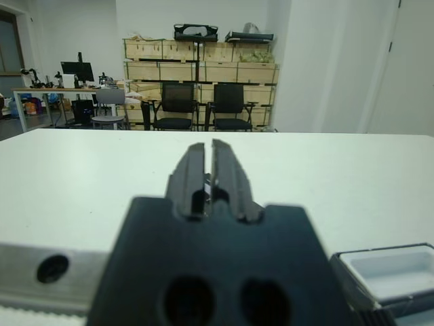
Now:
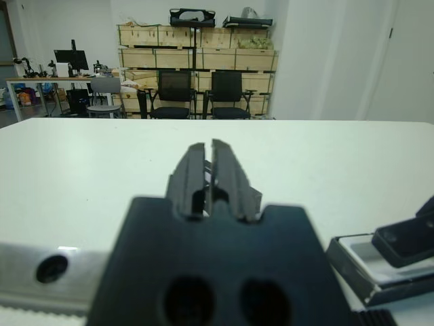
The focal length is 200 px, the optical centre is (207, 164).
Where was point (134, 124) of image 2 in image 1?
[138, 135]
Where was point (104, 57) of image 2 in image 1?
[109, 69]
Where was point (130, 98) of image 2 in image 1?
[134, 109]
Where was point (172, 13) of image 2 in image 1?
[176, 29]
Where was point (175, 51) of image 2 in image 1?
[179, 64]
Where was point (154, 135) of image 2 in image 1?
[156, 146]
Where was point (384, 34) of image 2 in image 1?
[384, 48]
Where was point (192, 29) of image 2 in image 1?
[195, 43]
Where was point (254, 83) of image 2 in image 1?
[256, 95]
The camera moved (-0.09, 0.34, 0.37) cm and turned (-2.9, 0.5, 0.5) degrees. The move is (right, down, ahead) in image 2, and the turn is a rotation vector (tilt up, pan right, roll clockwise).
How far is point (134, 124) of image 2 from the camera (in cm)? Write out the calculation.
In image 1: (138, 135)
Lens distortion: small
Without the rotation = (138, 135) rotated by (2.9, -0.5, -0.5) degrees = (135, 125)
Shift in x = 135 − 134 = 1 px, too small to triangulate
Depth by eye ≈ 59.5 cm
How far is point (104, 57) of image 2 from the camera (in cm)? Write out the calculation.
In image 1: (109, 69)
Lens distortion: small
Without the rotation = (109, 69) rotated by (2.9, -0.5, -0.5) degrees = (103, 57)
Shift in x = 103 − 104 = -1 px, too small to triangulate
Depth by eye ≈ 381.6 cm
